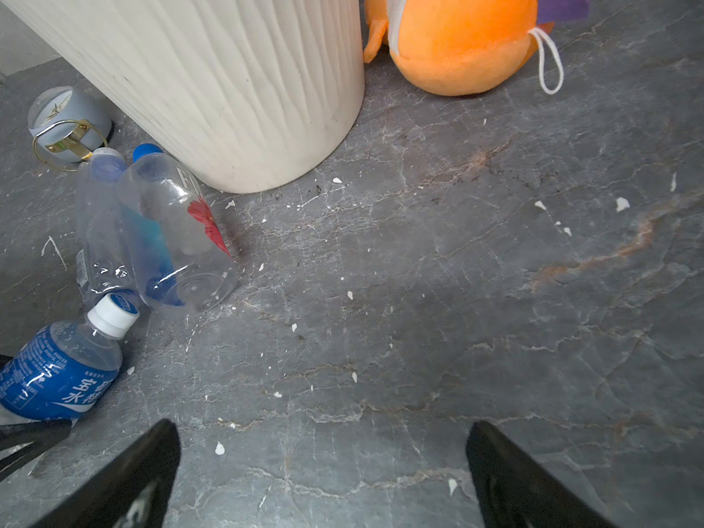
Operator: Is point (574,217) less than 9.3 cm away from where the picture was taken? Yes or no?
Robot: No.
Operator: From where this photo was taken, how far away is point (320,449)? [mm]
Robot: 197
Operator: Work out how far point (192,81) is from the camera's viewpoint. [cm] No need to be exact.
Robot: 17
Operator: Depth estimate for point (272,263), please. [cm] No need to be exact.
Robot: 26
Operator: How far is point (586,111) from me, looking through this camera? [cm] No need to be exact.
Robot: 25
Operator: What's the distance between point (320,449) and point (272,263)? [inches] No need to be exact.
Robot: 6
